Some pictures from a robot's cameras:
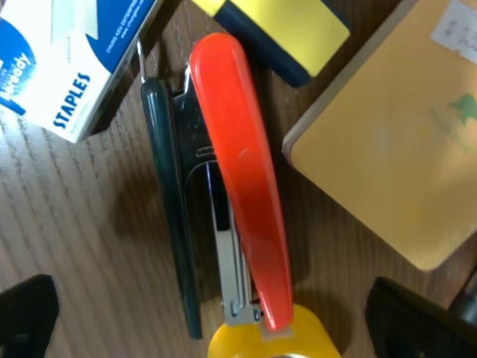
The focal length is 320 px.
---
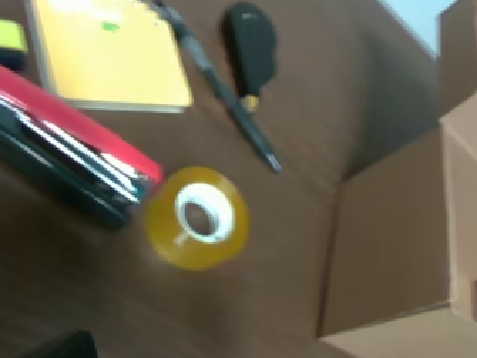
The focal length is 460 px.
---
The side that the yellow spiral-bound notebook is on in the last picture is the left.
